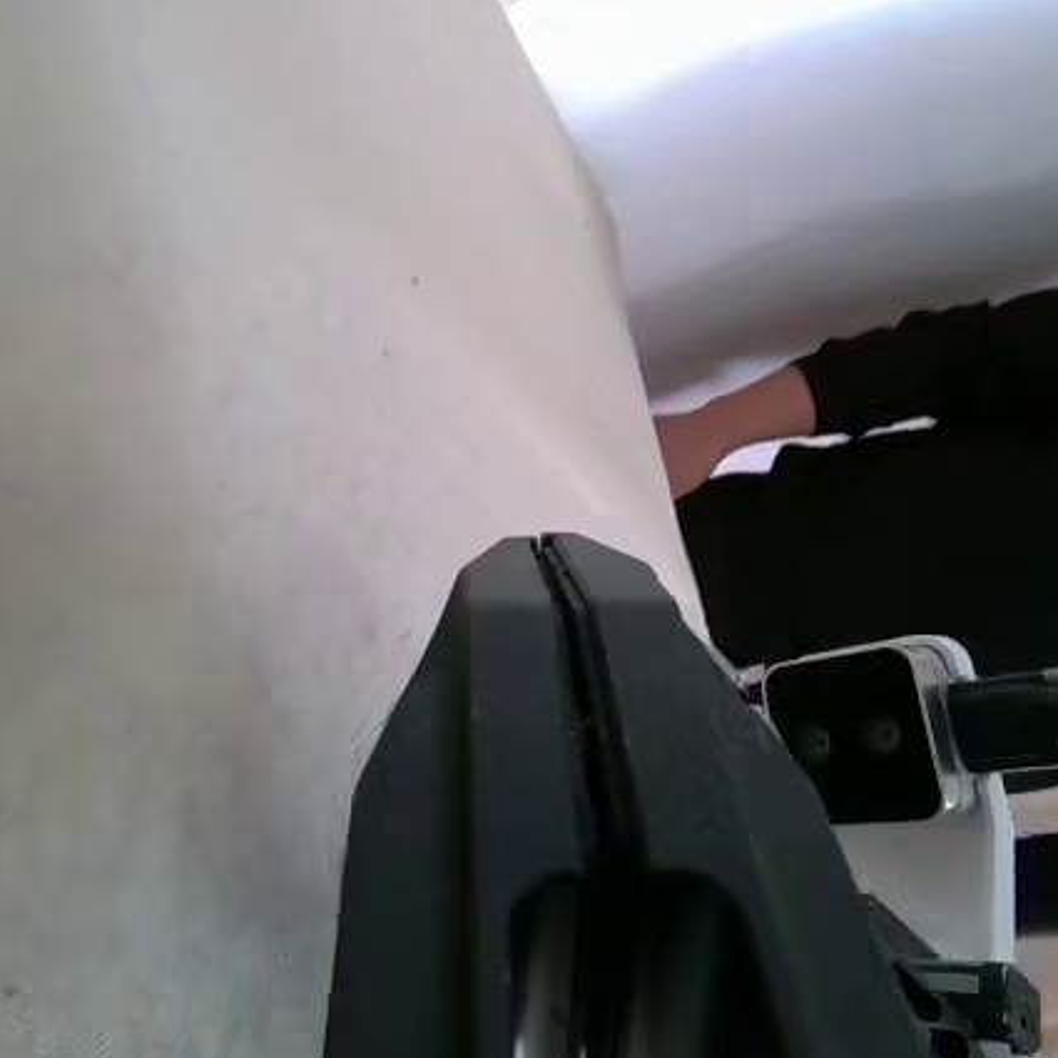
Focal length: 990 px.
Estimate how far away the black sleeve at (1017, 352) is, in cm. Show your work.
Actual span ≈ 10.0 cm
Edge pixels: (1009, 303), (1029, 416)
Span in the image = √((1029 - 1009)² + (416 - 303)²) = 115 px
Distance from the camera = focal length × actual span / span in the image = 990 × 10.0 / 115 = 86.1 cm
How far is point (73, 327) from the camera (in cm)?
15.9
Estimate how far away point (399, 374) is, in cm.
28.7
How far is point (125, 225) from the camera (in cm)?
18.1
